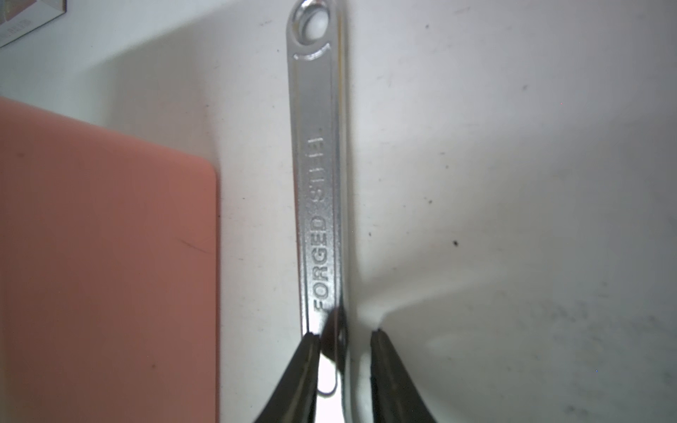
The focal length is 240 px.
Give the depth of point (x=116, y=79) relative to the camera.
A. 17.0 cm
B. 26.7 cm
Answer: A.
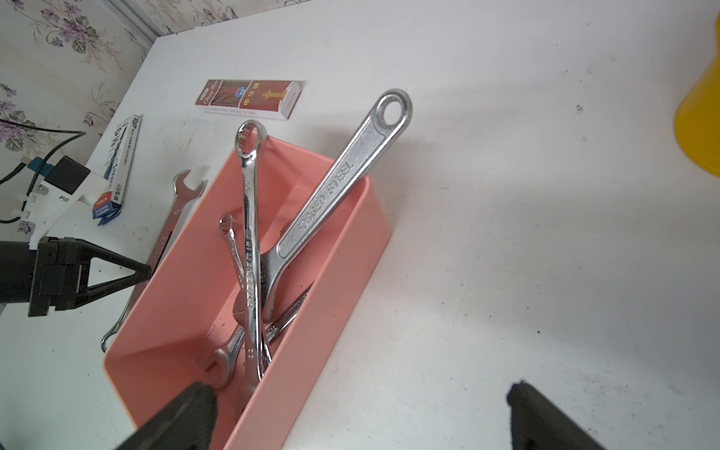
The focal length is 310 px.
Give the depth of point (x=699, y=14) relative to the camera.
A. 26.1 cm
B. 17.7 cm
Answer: A.
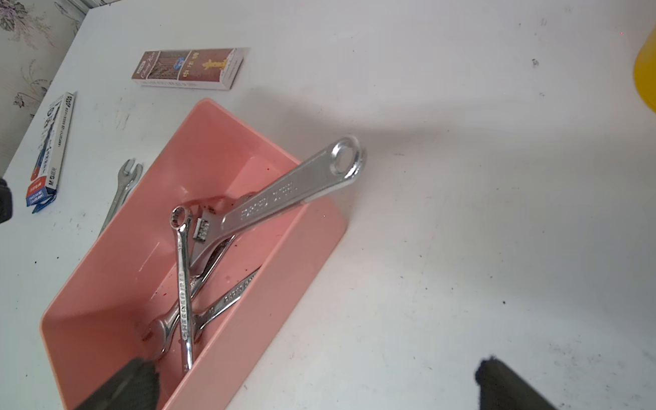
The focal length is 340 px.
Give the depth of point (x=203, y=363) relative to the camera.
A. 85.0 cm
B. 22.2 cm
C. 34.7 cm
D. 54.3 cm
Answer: B.
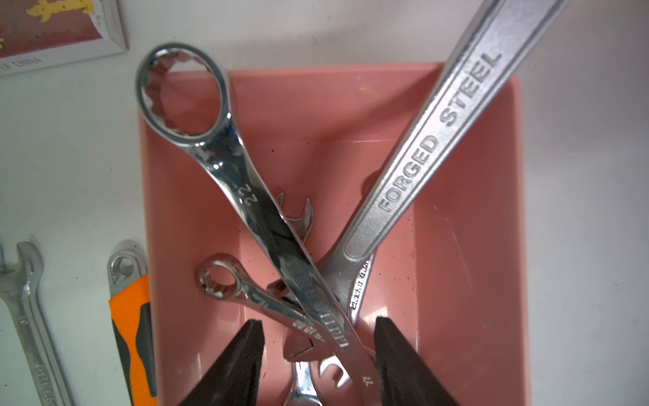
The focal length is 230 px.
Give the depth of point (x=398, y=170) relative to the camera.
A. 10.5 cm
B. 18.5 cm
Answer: A.
